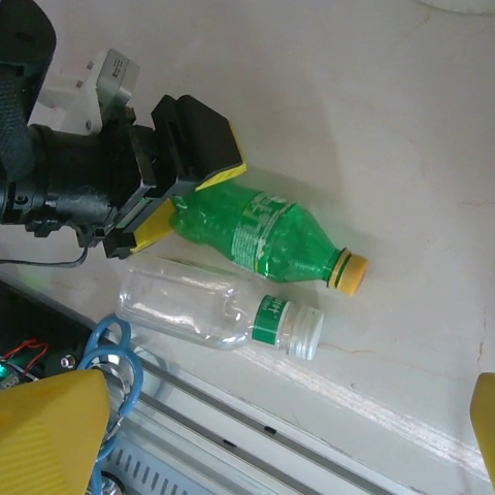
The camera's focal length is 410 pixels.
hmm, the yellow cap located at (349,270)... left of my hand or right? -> Right
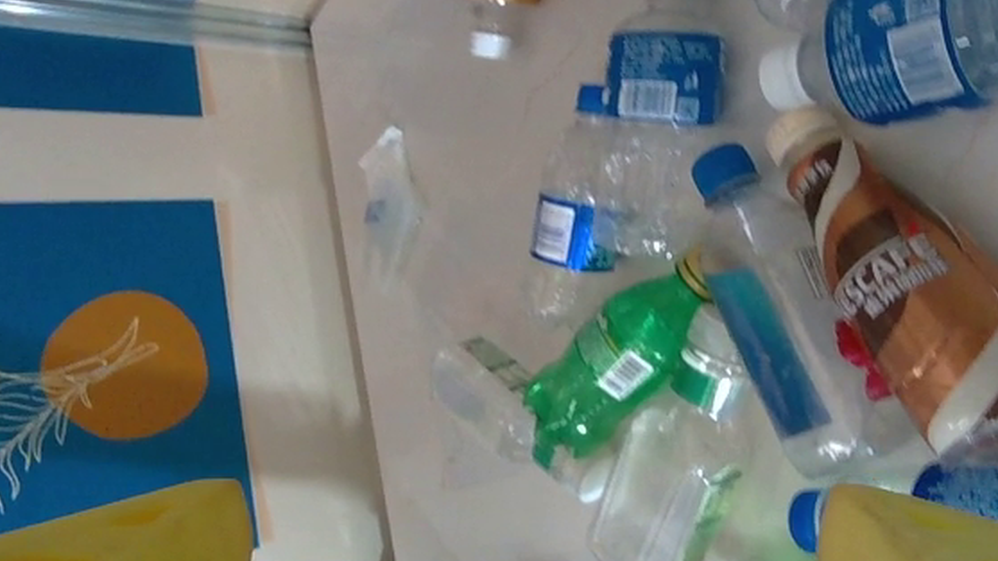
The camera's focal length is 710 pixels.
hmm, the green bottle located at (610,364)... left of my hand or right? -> Right
